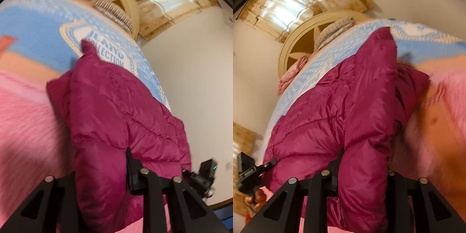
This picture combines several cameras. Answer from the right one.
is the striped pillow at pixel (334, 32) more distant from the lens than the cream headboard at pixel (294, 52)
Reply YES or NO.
NO
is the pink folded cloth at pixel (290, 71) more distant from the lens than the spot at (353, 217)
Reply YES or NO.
YES
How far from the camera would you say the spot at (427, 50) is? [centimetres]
The camera is 15.5 centimetres from the spot at (427, 50).
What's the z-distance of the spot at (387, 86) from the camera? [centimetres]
Looks like 9.0 centimetres.
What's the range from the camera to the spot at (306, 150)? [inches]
I'd say 6.2 inches.
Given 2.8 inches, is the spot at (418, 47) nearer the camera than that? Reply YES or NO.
NO
